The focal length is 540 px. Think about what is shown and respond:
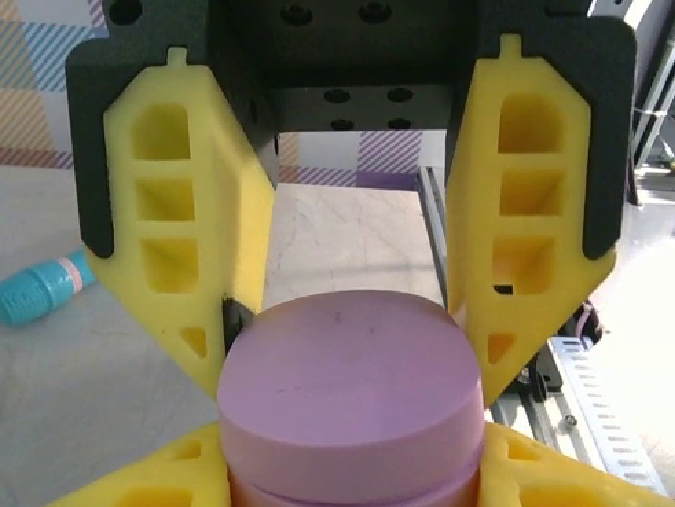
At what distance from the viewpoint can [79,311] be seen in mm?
507

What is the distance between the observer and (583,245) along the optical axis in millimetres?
87

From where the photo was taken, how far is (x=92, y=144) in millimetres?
95

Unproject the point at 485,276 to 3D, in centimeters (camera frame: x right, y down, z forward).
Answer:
(2.5, 0.4, 8.9)

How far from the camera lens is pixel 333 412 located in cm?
6.7

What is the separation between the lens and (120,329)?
0.493 metres

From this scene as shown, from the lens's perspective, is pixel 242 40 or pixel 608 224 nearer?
pixel 608 224

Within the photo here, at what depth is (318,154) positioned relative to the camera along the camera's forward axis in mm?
785

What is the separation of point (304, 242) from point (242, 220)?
0.509 meters

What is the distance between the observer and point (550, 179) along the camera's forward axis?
0.291 ft

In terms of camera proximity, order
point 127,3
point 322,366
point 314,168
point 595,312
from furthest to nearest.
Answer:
1. point 314,168
2. point 595,312
3. point 127,3
4. point 322,366

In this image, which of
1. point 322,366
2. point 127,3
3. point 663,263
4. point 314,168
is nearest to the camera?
point 322,366

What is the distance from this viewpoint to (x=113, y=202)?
0.095 m

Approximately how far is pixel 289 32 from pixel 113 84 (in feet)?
0.132

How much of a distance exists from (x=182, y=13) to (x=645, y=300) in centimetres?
61.1

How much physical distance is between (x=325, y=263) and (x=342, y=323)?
504 millimetres

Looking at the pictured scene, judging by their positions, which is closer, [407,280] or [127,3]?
[127,3]

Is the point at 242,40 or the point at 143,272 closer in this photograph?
the point at 143,272

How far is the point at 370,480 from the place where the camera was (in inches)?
2.47

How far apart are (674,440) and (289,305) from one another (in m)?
0.464

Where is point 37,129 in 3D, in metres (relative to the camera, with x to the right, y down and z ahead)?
(-0.422, -0.174, 0.769)

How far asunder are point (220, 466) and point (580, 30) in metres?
0.085

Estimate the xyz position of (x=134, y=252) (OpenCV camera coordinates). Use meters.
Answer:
(-0.036, 0.000, 0.096)
